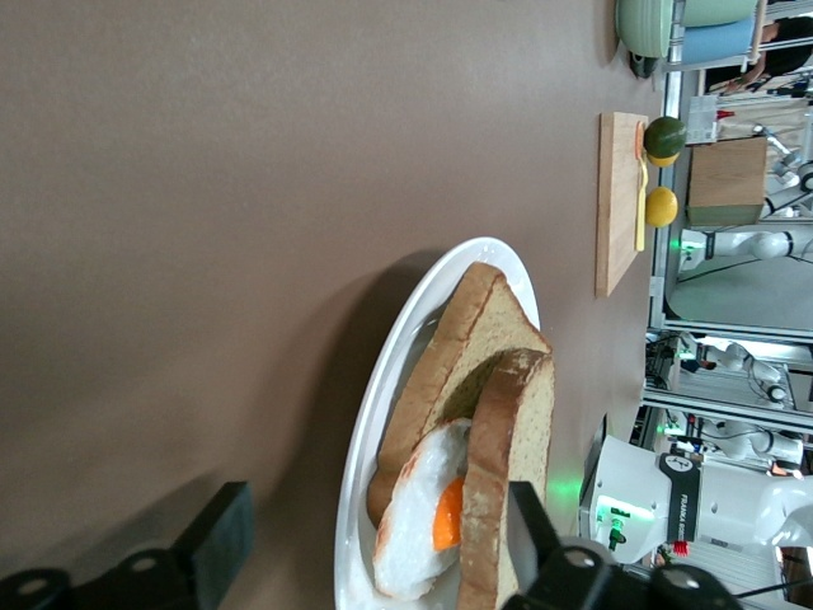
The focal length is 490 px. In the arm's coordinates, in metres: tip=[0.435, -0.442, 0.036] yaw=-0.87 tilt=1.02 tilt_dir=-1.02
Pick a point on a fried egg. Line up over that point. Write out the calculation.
Fried egg: pixel (419, 530)
Spot straight below the gripper: (290, 464)
Gap right in the image: about 0.043 m
Gap up in the image: about -0.044 m
Image right, in the arm's axes = (cos(yaw), sin(yaw)) = (cos(-0.87), sin(-0.87)) = (0.645, -0.764)
Image up, in the arm's axes = (-sin(yaw), cos(yaw)) = (0.764, 0.645)
Move = gap right * image right + gap up * image up = 0.043 * (0.645, -0.764) + (-0.044) * (0.764, 0.645) = (-0.006, -0.061) m
New position = tip + move = (0.435, -0.442) + (-0.006, -0.061) = (0.429, -0.503) m
Length of the move = sqrt((-0.006)^2 + (-0.061)^2) = 0.061 m
Already lined up (within 0.02 m)? 0.061 >= 0.02, so no
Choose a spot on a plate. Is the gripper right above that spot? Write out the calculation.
Plate: pixel (360, 460)
Spot straight below the gripper: (290, 464)
Gap right in the image: about 0.003 m
Gap up in the image: about 0.009 m
Image right, in the arm's axes = (cos(yaw), sin(yaw)) = (cos(-0.87), sin(-0.87)) = (0.645, -0.764)
Image up, in the arm's axes = (-sin(yaw), cos(yaw)) = (0.764, 0.645)
Move = gap right * image right + gap up * image up = 0.003 * (0.645, -0.764) + 0.009 * (0.764, 0.645) = (0.009, 0.004) m
New position = tip + move = (0.435, -0.442) + (0.009, 0.004) = (0.444, -0.438) m
Length of the move = sqrt(0.009^2 + 0.004^2) = 0.010 m
Lined up (within 0.02 m)? 0.010 < 0.02, so yes
